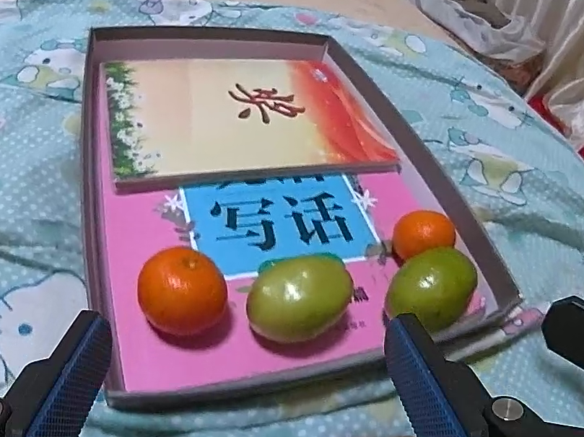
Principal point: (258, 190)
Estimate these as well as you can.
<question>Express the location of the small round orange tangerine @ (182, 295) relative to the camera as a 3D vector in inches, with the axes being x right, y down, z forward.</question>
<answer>(-1.2, 1.6, 7.3)</answer>
